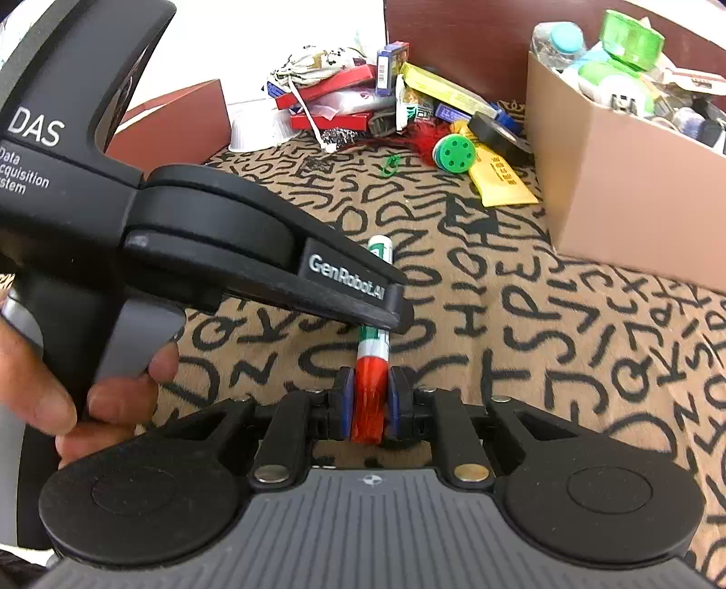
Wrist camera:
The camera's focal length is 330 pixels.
What's the range from the camera to the point at (300, 239)? No need to be exact.
8 cm
the depth at the point at (253, 366)? No need to be exact.
18 cm
What's farther from the viewpoint: the point at (450, 387) or the point at (531, 427)?
The point at (450, 387)
How far is the point at (466, 180) from where the picture was taken? No need to be exact.
31 cm
the depth at the point at (515, 335)? No need to be exact.
18 cm
Distance of the point at (122, 328) from the lens? No need to be exact.
8 cm
